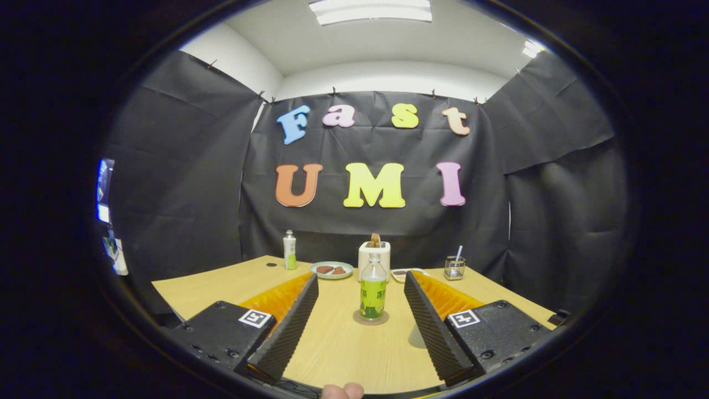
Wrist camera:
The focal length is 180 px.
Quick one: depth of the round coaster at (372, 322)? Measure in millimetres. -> Roughly 349 millimetres
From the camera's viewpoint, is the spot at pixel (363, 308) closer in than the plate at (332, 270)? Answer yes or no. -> Yes
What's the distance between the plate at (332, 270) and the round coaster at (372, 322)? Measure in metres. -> Roughly 0.461 metres
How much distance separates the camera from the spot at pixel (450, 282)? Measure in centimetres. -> Roughly 60.0 centimetres
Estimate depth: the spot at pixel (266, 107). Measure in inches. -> Roughly 45.4 inches
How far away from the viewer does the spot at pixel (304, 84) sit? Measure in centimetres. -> Roughly 126.7 centimetres
